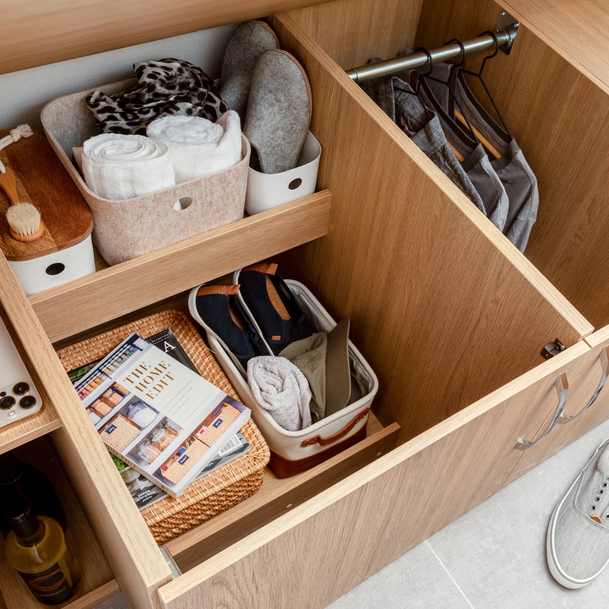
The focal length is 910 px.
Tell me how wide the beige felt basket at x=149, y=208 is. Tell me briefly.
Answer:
Looks like 1 foot.
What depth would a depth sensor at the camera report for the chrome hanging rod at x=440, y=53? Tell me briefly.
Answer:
Approximately 5 feet.
